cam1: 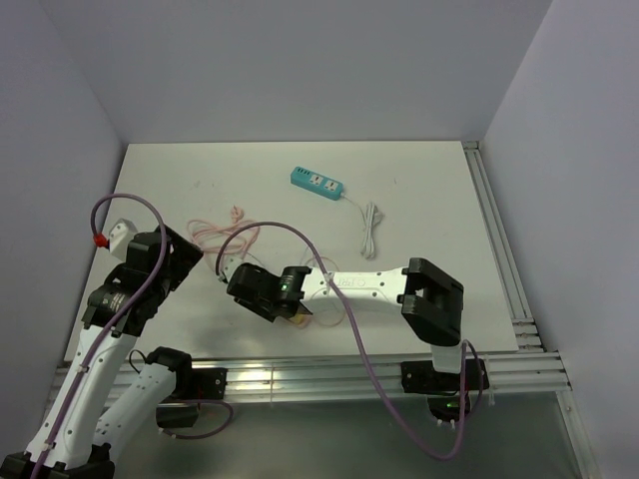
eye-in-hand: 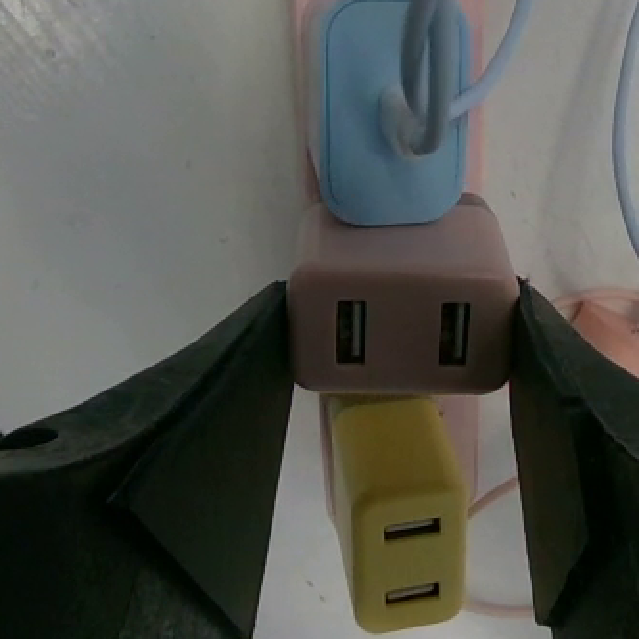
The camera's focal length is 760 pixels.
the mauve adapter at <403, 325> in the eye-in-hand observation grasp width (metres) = 0.04
